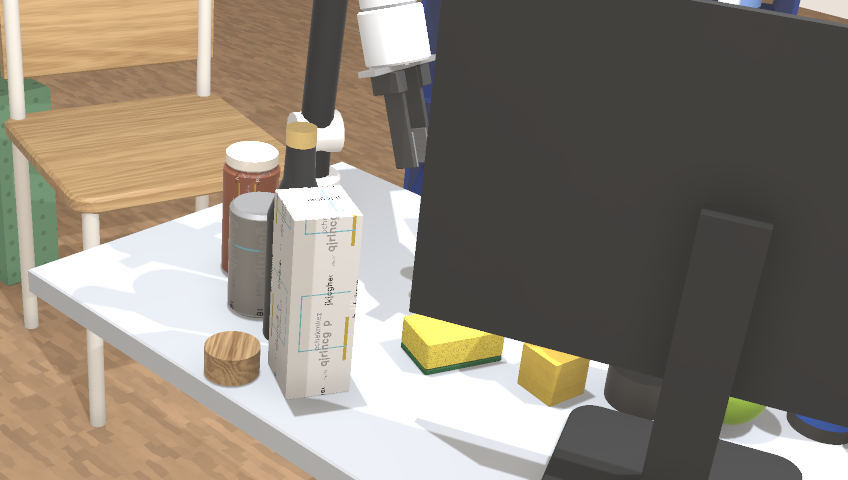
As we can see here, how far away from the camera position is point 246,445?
2.088 metres

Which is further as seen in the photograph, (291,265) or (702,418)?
(291,265)

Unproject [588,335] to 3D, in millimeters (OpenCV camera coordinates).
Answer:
(143, 83, 994)

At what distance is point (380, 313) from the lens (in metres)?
1.260

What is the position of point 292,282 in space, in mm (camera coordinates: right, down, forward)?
(-119, 38, 1039)

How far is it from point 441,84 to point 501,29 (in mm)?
71

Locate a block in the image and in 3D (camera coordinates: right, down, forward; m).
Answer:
[552,374], at (0.125, 0.131, 1.115)

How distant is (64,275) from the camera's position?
1.267m

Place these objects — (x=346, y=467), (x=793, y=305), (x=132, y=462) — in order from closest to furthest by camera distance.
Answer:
(x=793, y=305) → (x=346, y=467) → (x=132, y=462)

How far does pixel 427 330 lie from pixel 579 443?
0.198 meters

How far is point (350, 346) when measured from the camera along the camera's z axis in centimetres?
109.5

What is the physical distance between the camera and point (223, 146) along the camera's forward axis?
7.024 ft

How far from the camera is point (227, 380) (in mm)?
1105

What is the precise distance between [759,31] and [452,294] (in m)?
0.349

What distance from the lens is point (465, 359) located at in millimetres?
1172

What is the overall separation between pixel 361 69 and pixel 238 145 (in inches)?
112.32

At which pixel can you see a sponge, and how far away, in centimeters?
[447,345], 115.2 centimeters

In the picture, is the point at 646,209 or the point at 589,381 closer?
the point at 646,209

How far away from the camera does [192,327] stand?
3.926ft
